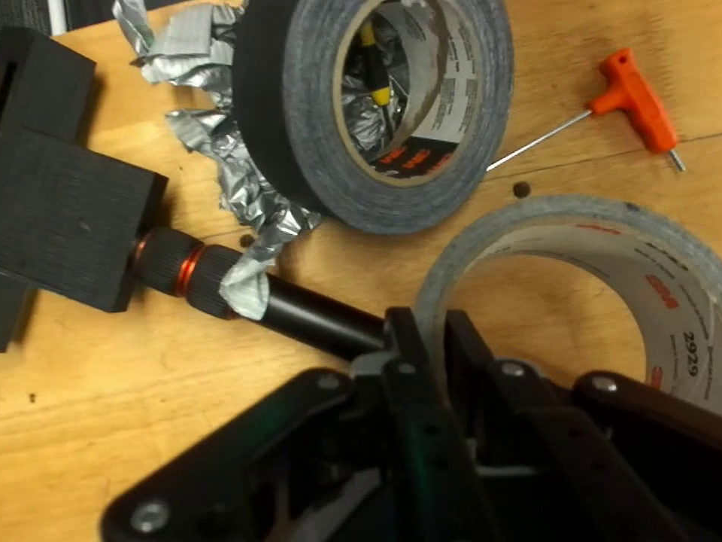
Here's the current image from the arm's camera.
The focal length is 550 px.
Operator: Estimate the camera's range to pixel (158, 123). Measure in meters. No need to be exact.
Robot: 0.33
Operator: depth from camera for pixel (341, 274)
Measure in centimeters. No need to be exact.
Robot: 32
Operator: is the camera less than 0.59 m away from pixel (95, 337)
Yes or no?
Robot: yes
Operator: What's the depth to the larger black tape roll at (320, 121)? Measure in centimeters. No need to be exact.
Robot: 21
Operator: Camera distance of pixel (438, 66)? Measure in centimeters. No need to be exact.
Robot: 27
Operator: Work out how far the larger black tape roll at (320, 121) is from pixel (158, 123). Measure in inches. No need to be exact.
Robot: 6
